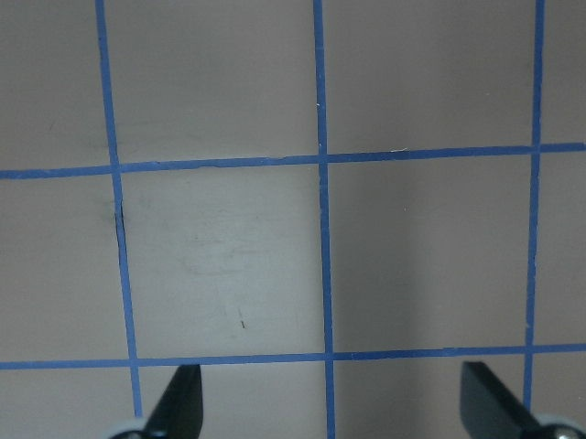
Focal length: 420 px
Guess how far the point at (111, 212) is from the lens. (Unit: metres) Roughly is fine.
0.50 metres
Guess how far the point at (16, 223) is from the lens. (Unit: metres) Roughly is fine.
0.50 metres
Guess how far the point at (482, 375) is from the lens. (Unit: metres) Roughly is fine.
0.13 metres
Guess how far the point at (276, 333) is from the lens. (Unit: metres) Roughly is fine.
0.51 metres
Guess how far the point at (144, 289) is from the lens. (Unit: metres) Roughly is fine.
0.51 metres
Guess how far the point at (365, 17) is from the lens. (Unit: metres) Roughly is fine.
0.46 metres
